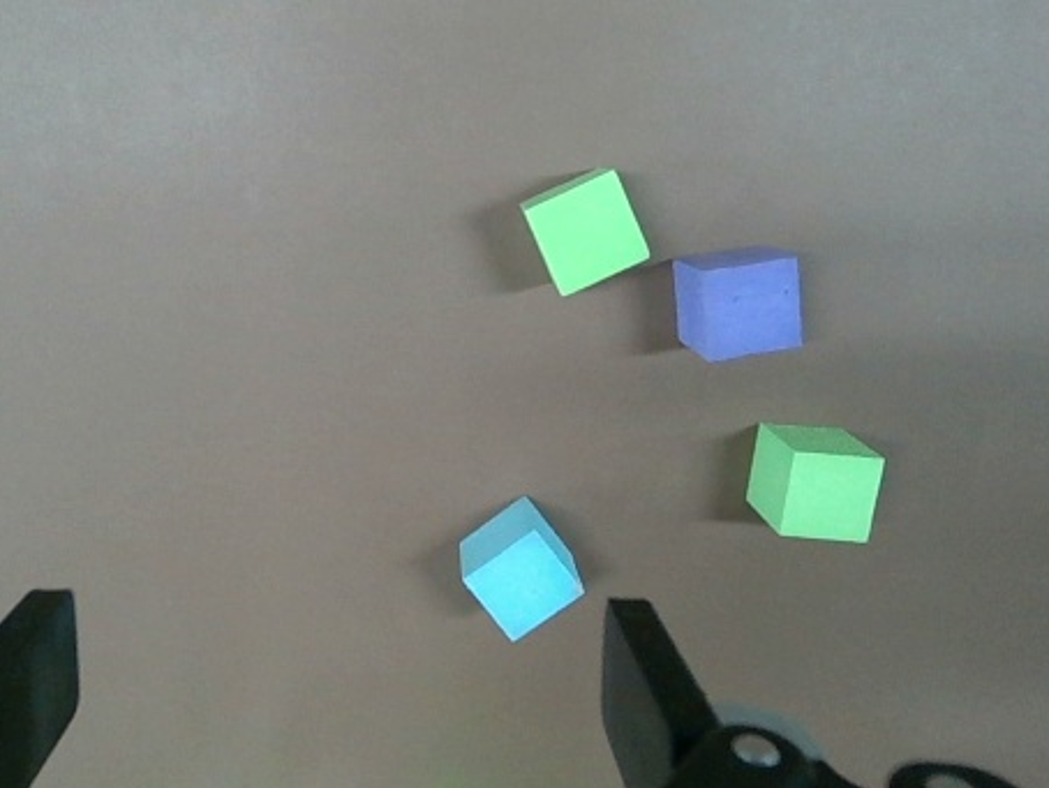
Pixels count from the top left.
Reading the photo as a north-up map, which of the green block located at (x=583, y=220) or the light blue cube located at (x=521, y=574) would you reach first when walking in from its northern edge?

the green block

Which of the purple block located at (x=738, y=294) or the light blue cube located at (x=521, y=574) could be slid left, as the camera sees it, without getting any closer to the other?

the light blue cube

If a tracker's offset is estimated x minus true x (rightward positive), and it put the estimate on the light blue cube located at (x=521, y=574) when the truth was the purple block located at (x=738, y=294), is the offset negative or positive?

negative

